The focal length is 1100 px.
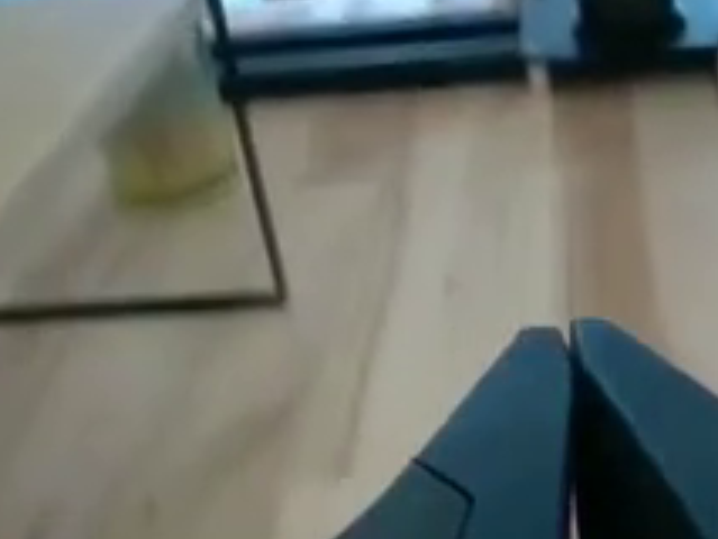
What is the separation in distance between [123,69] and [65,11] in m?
0.06

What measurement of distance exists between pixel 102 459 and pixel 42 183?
0.16 metres

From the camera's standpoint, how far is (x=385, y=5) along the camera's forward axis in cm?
73.4

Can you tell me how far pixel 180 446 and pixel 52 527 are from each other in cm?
5.0

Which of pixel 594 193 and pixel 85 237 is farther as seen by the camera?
pixel 85 237

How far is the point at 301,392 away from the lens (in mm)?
421

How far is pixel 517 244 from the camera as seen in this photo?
1.582ft

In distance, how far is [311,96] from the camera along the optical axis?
653mm

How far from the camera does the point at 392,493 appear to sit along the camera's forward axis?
0.234 ft

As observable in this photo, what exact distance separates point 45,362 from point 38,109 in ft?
0.61

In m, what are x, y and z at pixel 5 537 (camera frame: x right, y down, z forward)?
(-0.117, 0.089, 0.384)

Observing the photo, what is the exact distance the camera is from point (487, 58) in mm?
625

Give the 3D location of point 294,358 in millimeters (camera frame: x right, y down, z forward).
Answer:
(-24, 34, 440)

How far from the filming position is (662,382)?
89mm

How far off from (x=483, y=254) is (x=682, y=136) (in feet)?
0.45

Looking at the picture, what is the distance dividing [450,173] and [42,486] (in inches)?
9.69

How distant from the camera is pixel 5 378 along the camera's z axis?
45.9 centimetres

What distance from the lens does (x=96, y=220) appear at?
0.56m

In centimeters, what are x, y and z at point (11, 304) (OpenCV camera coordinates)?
(-15.3, 1.5, 50.4)
